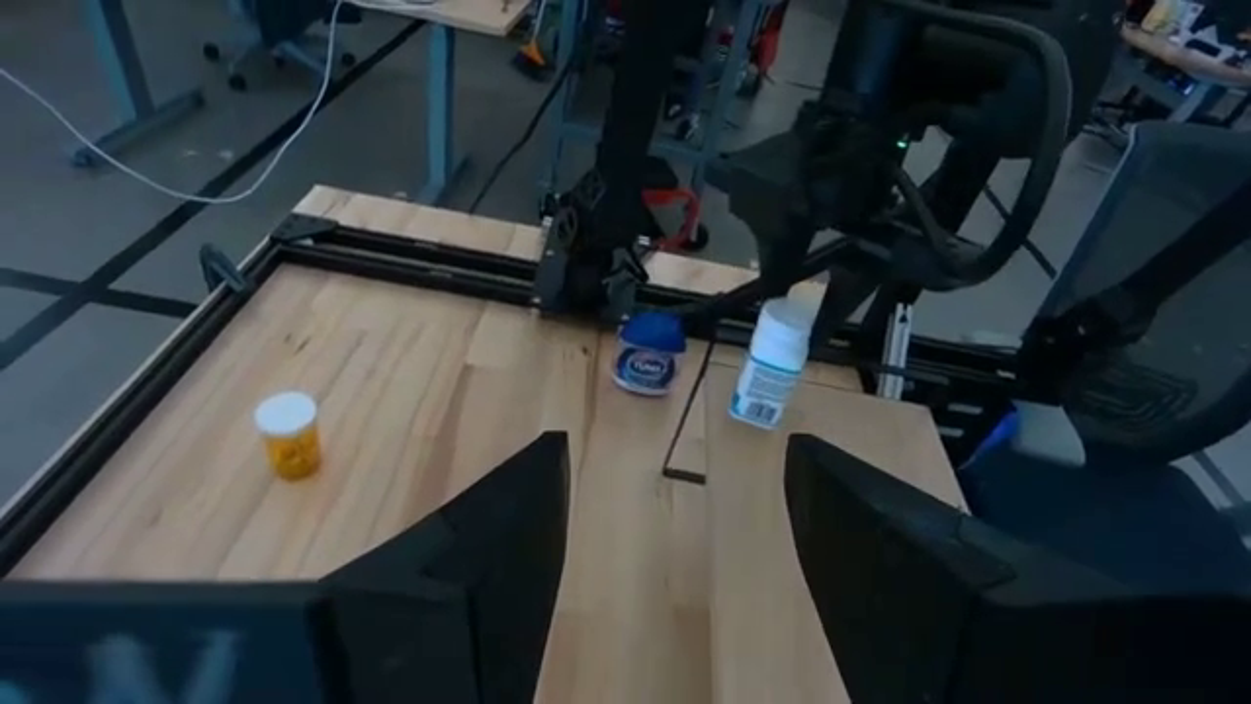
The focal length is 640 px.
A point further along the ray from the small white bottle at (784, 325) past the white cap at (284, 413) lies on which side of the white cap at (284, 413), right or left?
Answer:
Left.
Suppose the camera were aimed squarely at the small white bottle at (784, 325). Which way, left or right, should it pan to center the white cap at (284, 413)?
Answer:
Left.
